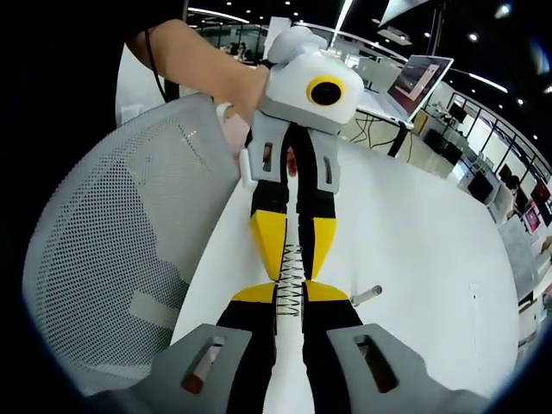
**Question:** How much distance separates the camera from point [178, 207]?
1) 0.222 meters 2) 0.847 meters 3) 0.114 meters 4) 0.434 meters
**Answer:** 1

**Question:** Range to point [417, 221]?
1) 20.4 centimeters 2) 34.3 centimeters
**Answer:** 2

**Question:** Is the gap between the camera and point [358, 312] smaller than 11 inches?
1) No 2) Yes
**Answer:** 2

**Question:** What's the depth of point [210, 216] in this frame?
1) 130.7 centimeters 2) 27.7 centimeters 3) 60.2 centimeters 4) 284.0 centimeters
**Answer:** 2

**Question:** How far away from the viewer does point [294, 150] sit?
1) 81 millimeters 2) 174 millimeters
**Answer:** 2

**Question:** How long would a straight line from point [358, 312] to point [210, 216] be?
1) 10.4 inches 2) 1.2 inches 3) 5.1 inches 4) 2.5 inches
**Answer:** 1

